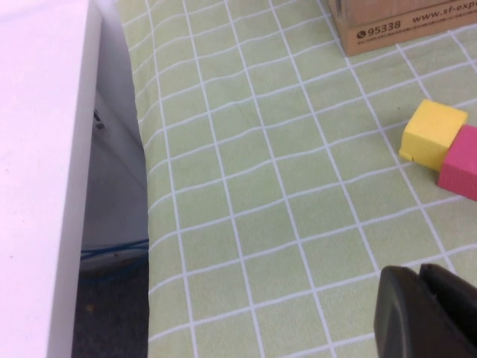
Depth of the yellow cube from the viewer? In centimeters, please.
33.7 centimeters
Teleop here, how wide is the yellow cube so I can set the jaws? In centimeters, please.
3.4 centimeters
